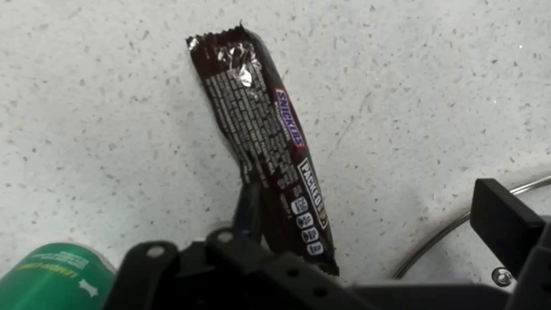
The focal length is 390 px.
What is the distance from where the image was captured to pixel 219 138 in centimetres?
20.8

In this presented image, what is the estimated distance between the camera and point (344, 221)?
221 mm

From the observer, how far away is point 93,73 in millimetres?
200

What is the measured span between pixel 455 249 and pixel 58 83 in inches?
9.18

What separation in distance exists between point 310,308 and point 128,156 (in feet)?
0.529

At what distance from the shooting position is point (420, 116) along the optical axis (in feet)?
0.666

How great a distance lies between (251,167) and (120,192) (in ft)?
0.270

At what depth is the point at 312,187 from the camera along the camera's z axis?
0.636 feet

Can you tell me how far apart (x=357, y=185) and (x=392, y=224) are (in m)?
0.032

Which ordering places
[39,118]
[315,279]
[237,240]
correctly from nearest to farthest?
[315,279] → [237,240] → [39,118]

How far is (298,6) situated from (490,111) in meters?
0.114

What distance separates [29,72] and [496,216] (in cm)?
22.0

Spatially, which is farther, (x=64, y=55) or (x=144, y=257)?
(x=64, y=55)

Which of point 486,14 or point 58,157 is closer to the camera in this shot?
point 486,14

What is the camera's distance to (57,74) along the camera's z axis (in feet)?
0.657

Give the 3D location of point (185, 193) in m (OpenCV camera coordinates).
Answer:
(-0.049, 0.021, 0.218)

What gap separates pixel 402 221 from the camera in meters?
0.221

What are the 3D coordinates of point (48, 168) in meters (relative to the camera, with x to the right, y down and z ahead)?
(-0.121, 0.007, 0.215)

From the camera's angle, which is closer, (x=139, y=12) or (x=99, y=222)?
(x=139, y=12)

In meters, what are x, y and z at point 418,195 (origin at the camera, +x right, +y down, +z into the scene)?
(0.080, 0.023, 0.216)

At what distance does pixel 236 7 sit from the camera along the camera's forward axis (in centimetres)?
18.9

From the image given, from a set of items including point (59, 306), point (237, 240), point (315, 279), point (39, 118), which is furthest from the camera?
point (39, 118)

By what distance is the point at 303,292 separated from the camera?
0.271 feet
